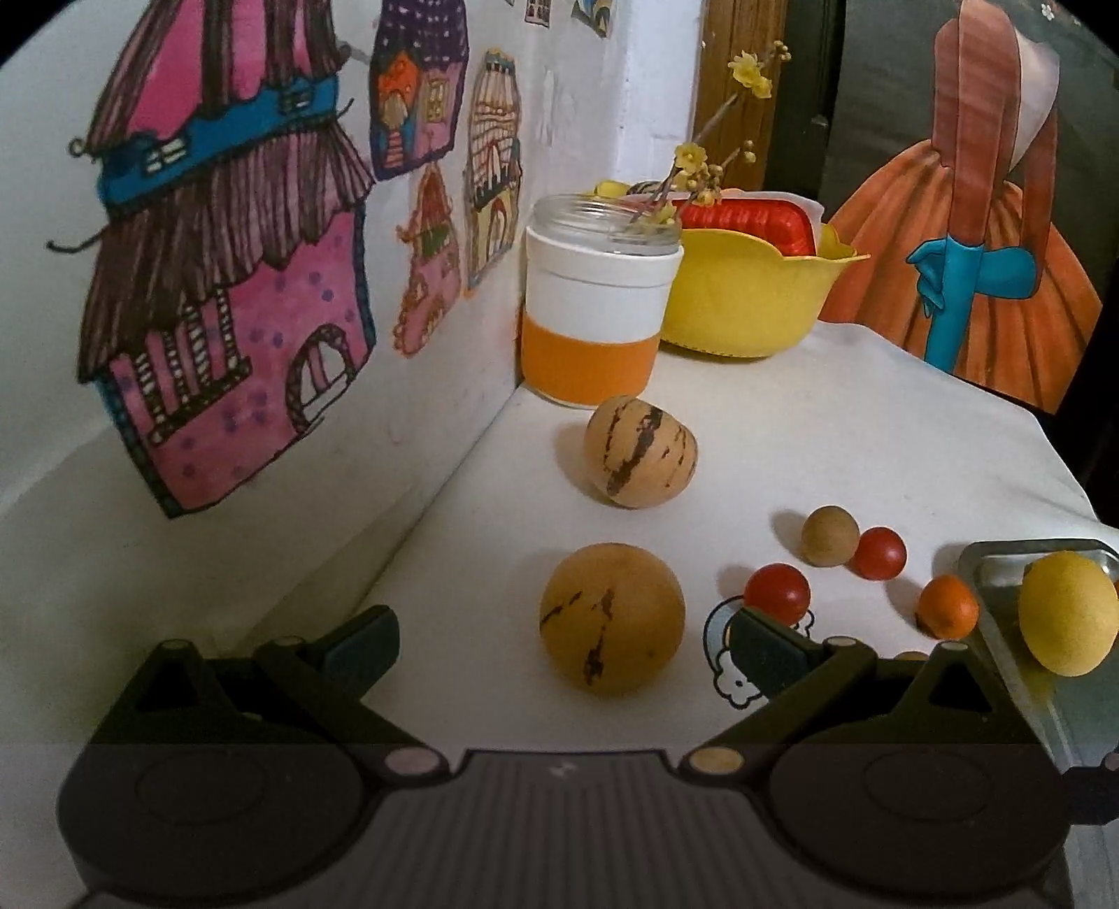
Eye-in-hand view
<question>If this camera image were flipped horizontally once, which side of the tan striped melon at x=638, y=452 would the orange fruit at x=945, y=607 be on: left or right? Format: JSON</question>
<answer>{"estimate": "left"}</answer>
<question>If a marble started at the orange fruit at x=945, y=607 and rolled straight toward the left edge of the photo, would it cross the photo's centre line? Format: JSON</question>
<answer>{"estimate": "yes"}</answer>
